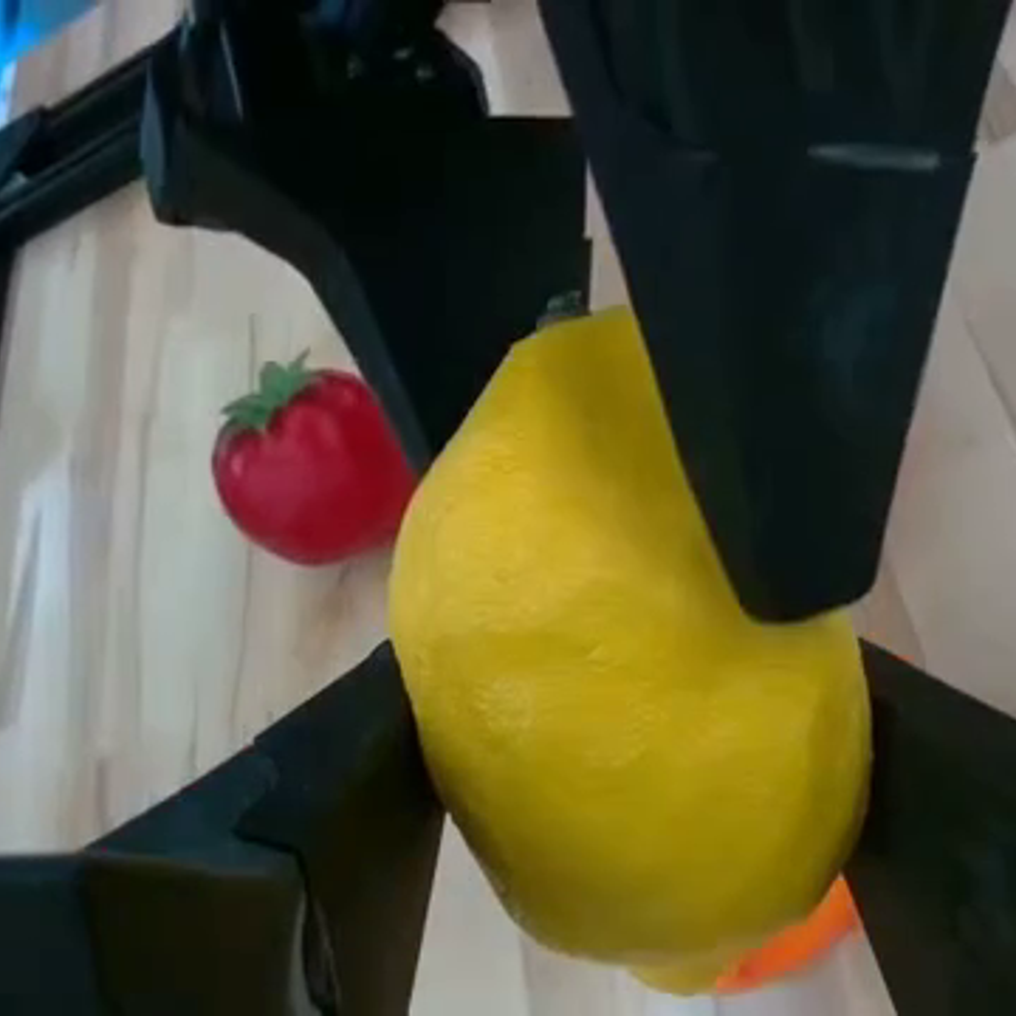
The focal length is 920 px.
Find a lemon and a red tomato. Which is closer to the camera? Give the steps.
Lemon: at (644, 723), depth ≈ 7.7 cm
Red tomato: at (314, 475), depth ≈ 29.7 cm
Comparison: 7.7 < 29.7
Answer: lemon
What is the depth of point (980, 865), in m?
0.068
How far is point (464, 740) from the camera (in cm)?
8.0
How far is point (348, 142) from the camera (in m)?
0.125
